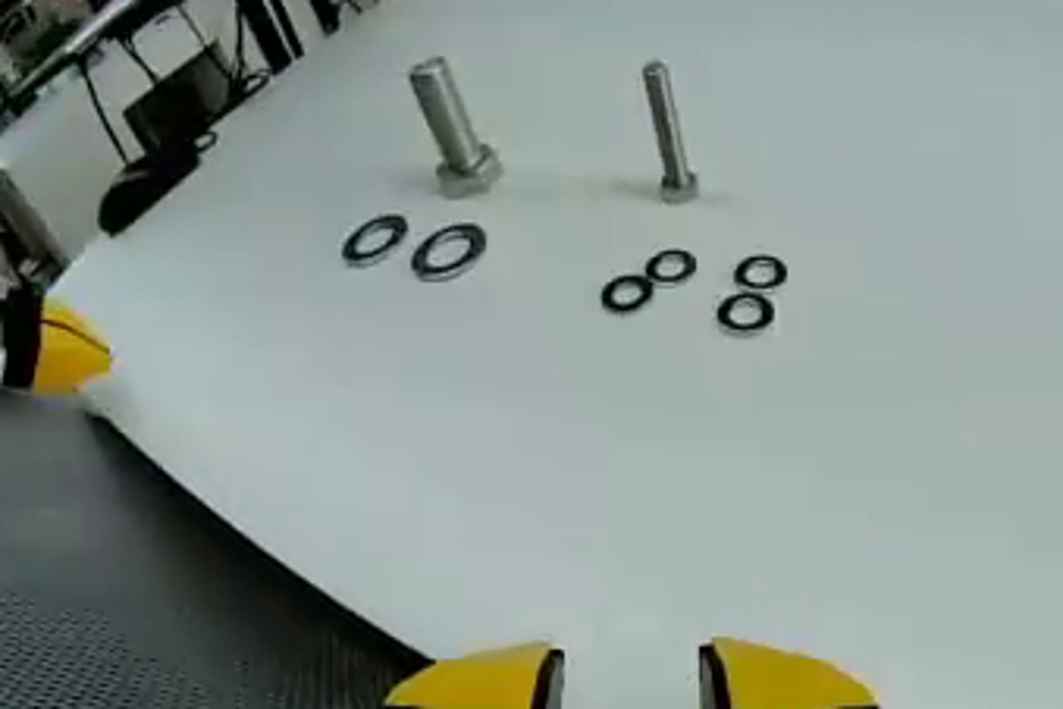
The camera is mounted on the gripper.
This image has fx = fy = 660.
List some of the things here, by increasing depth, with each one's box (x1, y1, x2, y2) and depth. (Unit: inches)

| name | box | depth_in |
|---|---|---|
| silver metal bolt | [643, 60, 699, 204] | 10.7 |
| silver metal bolt | [411, 56, 502, 198] | 12.2 |
| metal washer | [342, 213, 408, 267] | 12.3 |

